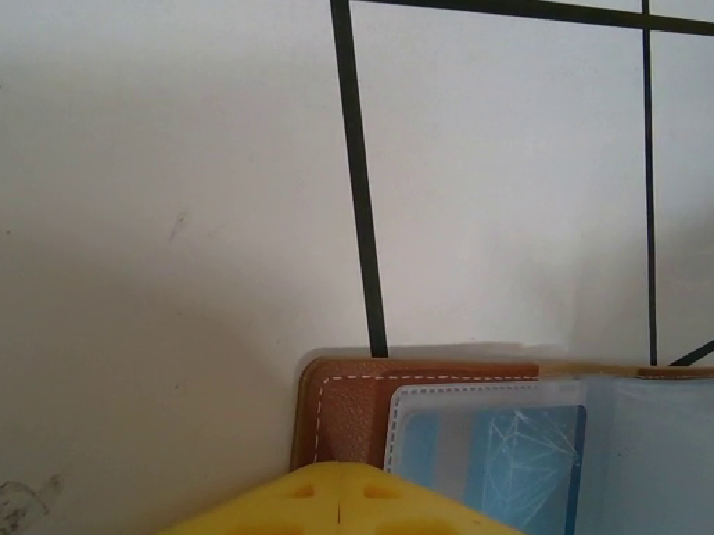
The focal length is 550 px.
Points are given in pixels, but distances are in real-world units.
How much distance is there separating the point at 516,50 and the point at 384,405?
80 millimetres

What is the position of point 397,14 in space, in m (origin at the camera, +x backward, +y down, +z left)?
(-0.101, -0.046, -0.007)

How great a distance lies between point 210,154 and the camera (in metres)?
0.081

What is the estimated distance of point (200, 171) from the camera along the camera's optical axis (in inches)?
3.17

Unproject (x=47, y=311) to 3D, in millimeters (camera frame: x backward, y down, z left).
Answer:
(-69, 6, 40)

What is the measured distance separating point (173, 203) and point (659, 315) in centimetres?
14.6

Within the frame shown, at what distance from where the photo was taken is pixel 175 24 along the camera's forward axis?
0.254 ft

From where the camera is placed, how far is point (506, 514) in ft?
0.361

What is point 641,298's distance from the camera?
6.19 inches

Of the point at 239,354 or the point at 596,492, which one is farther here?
the point at 596,492

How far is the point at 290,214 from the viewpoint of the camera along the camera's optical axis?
3.53 inches

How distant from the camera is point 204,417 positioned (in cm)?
8.2

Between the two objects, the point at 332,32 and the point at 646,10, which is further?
the point at 646,10

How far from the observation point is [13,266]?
6.6cm

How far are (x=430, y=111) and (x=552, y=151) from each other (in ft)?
0.128

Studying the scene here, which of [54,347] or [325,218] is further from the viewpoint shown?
[325,218]

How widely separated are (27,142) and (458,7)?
3.24 inches

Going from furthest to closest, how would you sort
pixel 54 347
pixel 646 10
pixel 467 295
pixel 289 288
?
pixel 646 10 → pixel 467 295 → pixel 289 288 → pixel 54 347

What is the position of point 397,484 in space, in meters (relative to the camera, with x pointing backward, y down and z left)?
(-0.081, 0.032, -0.006)

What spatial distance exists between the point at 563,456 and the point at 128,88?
4.26 inches

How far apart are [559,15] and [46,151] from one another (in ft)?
0.370

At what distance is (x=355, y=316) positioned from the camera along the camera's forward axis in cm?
9.8

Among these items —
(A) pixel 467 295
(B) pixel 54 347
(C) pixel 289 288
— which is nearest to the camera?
(B) pixel 54 347
